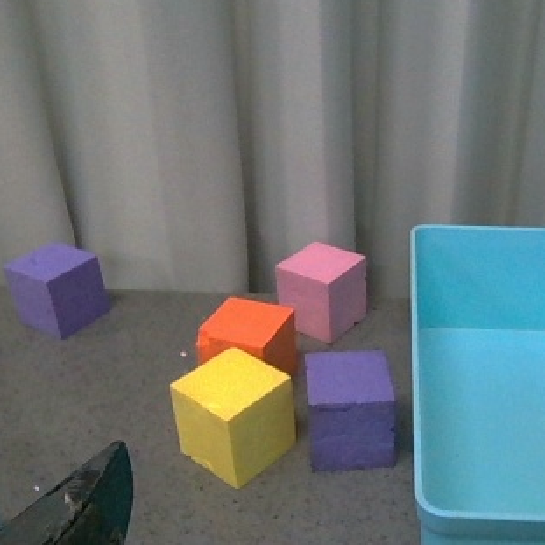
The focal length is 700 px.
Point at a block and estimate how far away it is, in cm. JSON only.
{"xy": [235, 414], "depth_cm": 44.7}
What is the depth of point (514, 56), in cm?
64.1
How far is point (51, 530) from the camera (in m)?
0.078
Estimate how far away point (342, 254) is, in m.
0.652
